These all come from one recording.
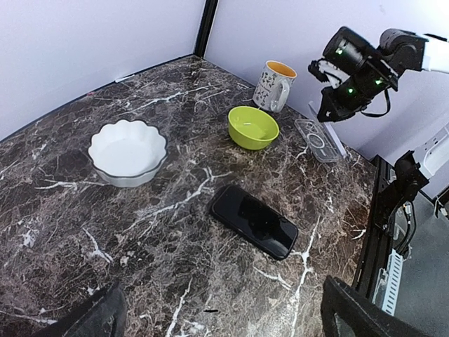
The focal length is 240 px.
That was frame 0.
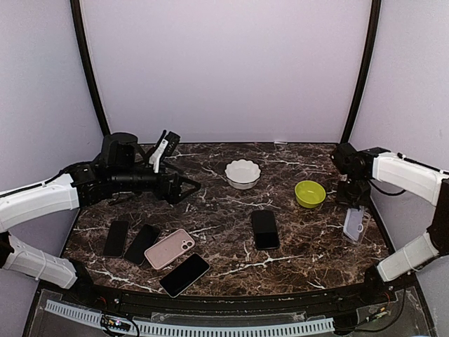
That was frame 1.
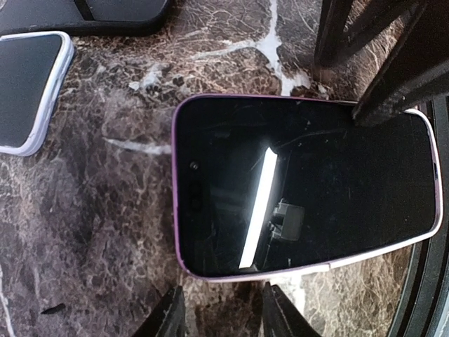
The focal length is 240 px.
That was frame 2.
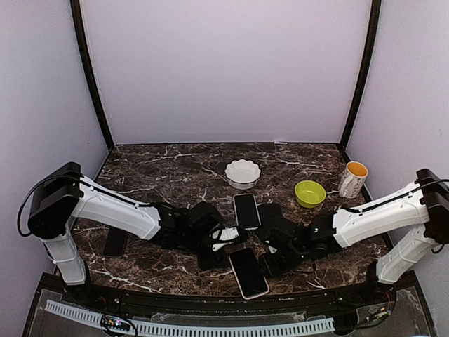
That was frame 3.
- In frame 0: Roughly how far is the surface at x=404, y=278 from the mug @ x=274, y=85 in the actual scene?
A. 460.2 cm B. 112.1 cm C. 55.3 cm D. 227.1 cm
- C
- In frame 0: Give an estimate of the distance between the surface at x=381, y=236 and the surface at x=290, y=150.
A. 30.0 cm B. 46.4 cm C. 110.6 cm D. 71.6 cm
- A
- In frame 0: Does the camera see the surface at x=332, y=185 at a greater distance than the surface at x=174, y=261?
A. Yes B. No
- A
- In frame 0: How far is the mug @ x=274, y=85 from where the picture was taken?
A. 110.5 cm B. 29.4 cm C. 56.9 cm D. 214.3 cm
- C
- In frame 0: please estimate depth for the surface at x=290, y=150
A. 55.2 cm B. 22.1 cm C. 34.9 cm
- A
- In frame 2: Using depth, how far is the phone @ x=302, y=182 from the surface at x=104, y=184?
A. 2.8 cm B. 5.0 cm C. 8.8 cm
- C
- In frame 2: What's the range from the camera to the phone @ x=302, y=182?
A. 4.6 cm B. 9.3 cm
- B
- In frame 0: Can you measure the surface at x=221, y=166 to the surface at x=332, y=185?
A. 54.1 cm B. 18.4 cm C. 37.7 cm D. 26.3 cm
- D
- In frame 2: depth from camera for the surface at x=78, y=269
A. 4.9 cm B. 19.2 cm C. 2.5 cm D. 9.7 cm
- D
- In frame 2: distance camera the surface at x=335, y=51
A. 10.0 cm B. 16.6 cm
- A
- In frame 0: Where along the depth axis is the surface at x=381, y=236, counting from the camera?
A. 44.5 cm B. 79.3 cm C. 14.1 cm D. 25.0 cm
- A
